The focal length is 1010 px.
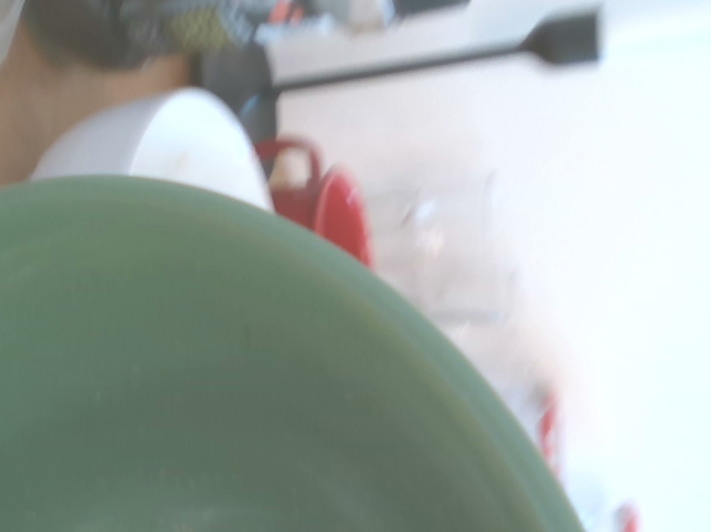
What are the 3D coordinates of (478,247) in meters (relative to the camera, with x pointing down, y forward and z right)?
(-0.013, 0.701, 0.084)

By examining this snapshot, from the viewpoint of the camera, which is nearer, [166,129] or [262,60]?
[166,129]

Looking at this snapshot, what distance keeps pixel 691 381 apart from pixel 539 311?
0.372 feet

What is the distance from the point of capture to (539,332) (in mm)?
734

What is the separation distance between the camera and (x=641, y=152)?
2.094 feet

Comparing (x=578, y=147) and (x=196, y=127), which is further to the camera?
(x=578, y=147)

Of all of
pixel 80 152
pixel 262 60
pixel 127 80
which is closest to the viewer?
pixel 80 152

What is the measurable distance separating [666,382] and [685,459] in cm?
7.0

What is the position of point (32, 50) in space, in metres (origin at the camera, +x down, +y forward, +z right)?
(-0.080, 0.366, -0.119)

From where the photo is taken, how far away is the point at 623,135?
0.635 m

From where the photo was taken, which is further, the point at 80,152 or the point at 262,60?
the point at 262,60

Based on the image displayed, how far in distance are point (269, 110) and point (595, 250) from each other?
0.778 feet

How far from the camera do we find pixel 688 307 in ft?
2.278

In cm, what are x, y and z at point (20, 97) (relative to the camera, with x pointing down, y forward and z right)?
(-6.1, 35.8, -12.1)

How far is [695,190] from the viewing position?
2.119ft

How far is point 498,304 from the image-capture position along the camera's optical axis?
0.713 metres

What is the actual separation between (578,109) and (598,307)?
0.152m

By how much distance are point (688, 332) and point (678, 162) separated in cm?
13.1

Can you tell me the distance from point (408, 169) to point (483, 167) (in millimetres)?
50

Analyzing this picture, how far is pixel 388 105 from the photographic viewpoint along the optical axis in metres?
0.662

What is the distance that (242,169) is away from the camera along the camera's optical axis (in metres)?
0.399

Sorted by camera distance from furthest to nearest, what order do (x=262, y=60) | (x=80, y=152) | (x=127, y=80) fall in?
1. (x=262, y=60)
2. (x=127, y=80)
3. (x=80, y=152)

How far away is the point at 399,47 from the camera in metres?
0.628
